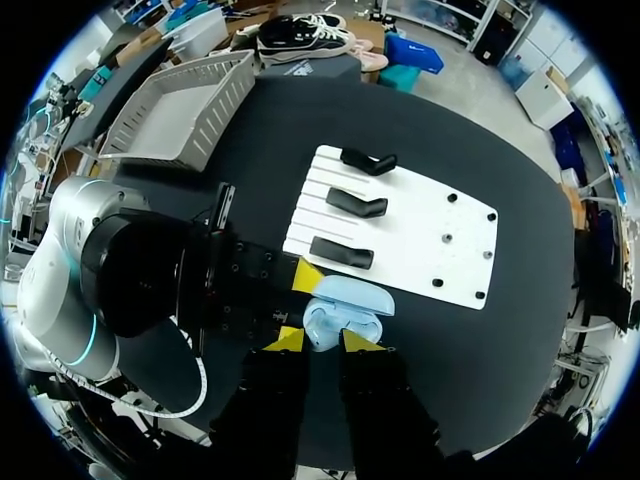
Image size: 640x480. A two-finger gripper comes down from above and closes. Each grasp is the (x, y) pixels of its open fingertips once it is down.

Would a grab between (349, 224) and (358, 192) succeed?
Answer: Yes

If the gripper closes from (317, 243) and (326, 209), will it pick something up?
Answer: No

